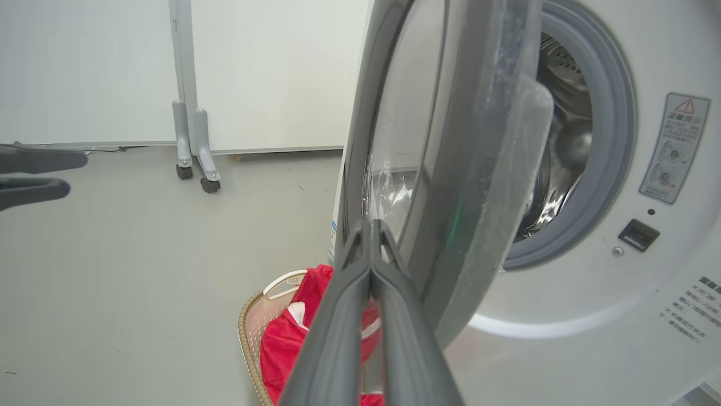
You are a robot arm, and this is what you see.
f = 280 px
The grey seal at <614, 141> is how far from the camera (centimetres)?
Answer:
23.4 cm.
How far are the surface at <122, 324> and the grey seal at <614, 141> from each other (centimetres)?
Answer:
80.2 cm.
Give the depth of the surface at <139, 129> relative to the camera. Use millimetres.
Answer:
1033 mm.
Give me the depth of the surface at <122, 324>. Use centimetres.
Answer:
53.2 cm.
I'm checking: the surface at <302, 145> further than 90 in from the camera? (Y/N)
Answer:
N.
